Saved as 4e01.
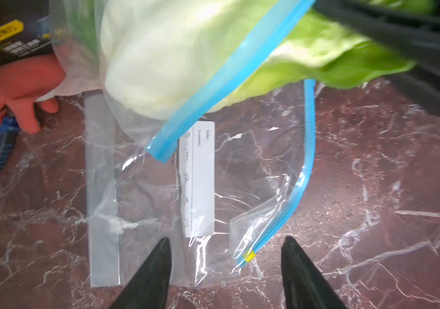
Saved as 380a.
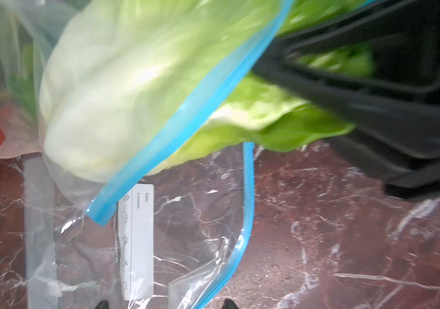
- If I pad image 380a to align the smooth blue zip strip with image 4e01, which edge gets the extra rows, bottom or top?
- Bottom
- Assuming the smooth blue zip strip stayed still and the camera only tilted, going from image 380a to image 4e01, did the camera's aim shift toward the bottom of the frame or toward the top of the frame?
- Toward the bottom of the frame
